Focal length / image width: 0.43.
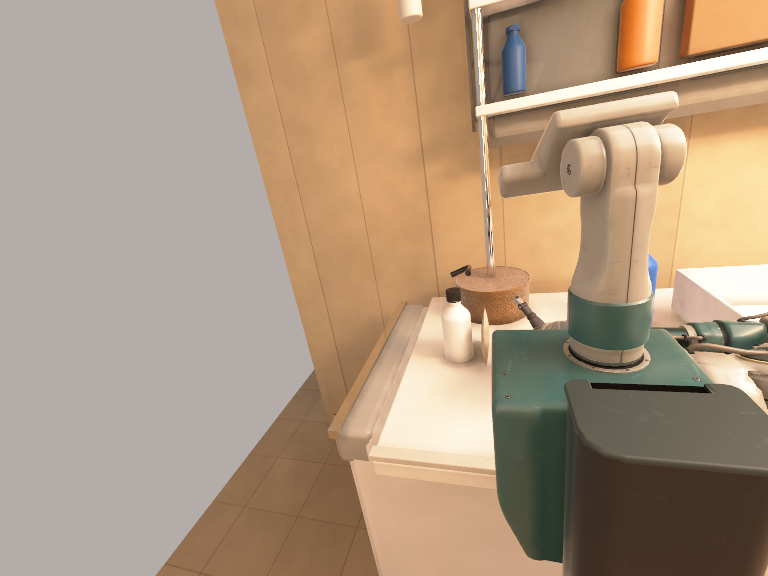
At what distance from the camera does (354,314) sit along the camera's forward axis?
181.2cm

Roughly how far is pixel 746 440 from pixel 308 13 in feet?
5.550

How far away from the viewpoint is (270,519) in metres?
1.641

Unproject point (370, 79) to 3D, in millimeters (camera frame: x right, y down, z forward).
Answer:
(-53, -820, 1371)

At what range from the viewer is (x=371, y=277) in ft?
5.587

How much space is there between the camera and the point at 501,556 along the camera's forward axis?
888mm

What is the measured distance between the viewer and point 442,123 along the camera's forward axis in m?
1.360

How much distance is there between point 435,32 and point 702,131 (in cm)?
96.3

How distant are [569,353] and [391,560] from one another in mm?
981

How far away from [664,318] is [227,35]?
194.3 cm

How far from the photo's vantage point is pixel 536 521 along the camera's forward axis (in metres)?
0.374

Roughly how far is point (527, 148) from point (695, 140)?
1.724ft

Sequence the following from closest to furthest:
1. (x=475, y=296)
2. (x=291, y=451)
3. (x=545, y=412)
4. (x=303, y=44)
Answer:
(x=545, y=412)
(x=475, y=296)
(x=303, y=44)
(x=291, y=451)

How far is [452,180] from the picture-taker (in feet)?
4.691

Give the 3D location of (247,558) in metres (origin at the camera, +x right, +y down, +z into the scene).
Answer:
(-0.583, 1.155, 1.489)

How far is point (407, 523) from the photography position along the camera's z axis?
3.085 ft

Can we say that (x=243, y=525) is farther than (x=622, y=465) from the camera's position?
Yes

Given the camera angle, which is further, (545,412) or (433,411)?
(433,411)

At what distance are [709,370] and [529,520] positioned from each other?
243 mm

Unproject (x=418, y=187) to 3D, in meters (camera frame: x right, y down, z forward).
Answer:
(0.146, -0.426, 1.478)

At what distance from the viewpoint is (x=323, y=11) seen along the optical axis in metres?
1.326

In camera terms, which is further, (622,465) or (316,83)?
(316,83)

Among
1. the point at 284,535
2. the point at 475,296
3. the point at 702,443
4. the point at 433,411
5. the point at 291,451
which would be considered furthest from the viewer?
the point at 291,451
